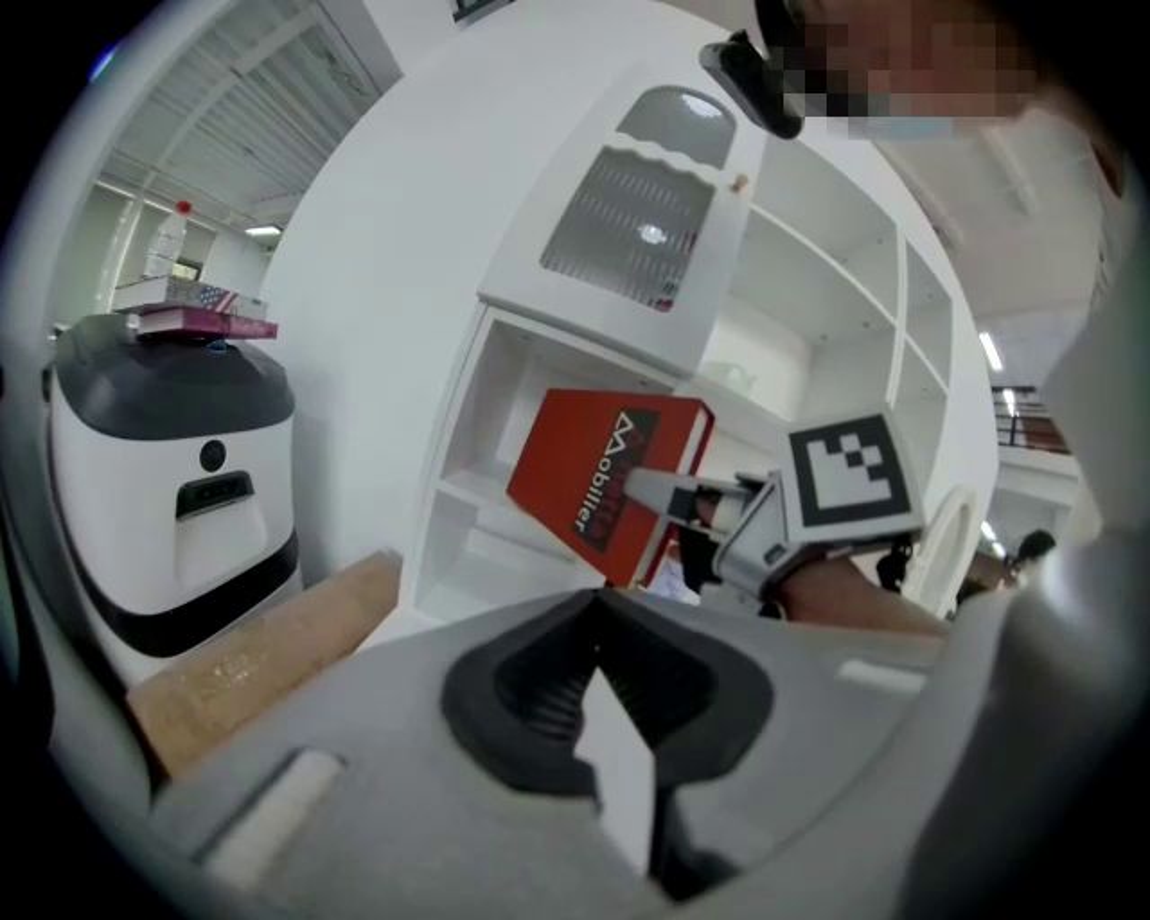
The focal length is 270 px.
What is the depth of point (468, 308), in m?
0.53
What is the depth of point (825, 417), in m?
0.11
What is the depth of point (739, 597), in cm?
13.2
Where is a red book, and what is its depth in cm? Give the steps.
Location: (602, 473)
Endpoints: (573, 550), (637, 392)
Apparent size = √((637 - 573)² + (550 - 392)²) = 170 px
Real size ≈ 16.8 cm
Depth = focal length × real size / apparent size = 270 × 16.8 / 170 = 26.7 cm
